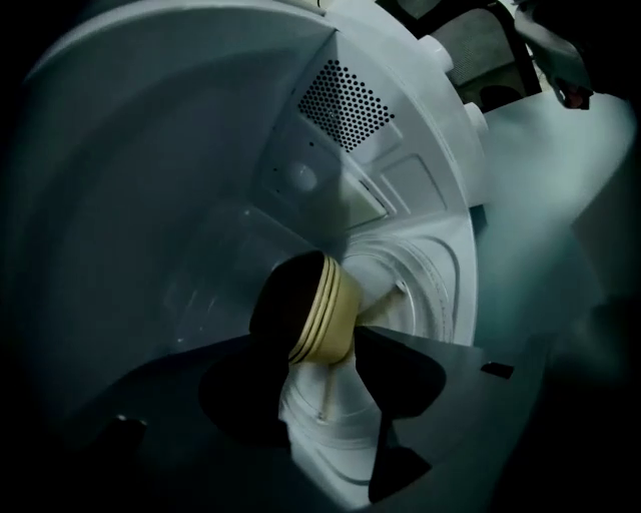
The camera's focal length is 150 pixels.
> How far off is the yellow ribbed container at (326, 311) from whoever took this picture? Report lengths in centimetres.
It's about 12.5 cm away.
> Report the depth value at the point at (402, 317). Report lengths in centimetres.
12.4 cm or so.
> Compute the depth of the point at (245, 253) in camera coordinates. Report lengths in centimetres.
The depth is 26.3 cm.
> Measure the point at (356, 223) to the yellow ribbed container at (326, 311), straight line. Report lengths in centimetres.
Roughly 12.2 cm.
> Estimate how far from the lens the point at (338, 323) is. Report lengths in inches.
Somewhere near 5.2 in.
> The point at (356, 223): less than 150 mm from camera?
No
